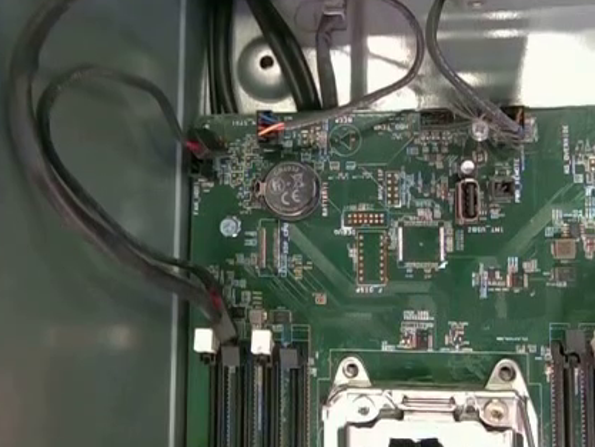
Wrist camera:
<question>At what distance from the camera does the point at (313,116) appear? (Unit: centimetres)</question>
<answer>19.7 cm</answer>
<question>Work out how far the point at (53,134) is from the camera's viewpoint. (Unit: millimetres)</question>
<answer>146 mm</answer>
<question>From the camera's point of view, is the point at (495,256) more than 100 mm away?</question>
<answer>Yes</answer>
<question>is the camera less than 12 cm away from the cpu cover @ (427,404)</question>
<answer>No</answer>
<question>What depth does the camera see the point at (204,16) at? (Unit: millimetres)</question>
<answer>239 mm</answer>
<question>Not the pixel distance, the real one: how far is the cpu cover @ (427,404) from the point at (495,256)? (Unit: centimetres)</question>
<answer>5.8 cm</answer>
